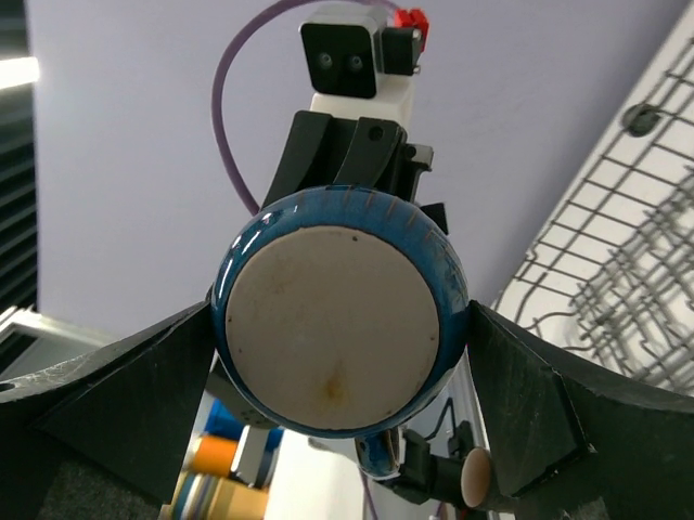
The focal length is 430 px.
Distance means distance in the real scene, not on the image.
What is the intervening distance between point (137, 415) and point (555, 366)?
9.1cm

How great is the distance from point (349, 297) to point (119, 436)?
0.064 meters

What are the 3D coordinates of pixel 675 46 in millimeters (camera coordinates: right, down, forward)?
(398, -264, 526)

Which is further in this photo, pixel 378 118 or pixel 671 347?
pixel 671 347

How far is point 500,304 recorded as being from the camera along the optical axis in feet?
2.490

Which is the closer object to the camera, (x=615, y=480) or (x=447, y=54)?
(x=615, y=480)

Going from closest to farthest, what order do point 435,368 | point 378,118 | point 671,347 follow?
point 435,368
point 378,118
point 671,347

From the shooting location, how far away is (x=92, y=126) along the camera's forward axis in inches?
28.14

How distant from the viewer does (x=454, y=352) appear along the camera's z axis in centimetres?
12.7

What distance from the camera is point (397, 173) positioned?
218mm

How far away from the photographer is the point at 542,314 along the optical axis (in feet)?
2.016

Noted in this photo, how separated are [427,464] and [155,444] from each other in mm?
598

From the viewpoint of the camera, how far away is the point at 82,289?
0.905 m

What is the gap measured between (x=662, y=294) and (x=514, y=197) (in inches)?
12.90

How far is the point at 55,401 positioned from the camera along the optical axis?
2.77 inches

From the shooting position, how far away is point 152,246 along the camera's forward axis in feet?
2.726

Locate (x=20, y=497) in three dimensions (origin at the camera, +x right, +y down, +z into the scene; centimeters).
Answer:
(-5.2, 3.8, 6.6)
